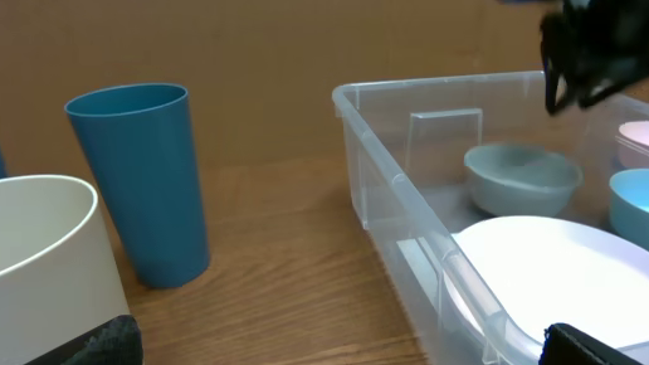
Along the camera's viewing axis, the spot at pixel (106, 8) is 506 millimeters out.
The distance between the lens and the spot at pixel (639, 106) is 361 millimeters.
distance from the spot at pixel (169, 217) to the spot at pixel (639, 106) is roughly 432 millimeters
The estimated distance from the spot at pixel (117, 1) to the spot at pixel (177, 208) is 312 millimeters.
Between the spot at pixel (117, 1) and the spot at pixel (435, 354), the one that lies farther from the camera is the spot at pixel (117, 1).
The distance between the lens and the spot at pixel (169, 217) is 345 millimeters.
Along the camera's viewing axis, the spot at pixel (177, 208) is 348 millimeters out.
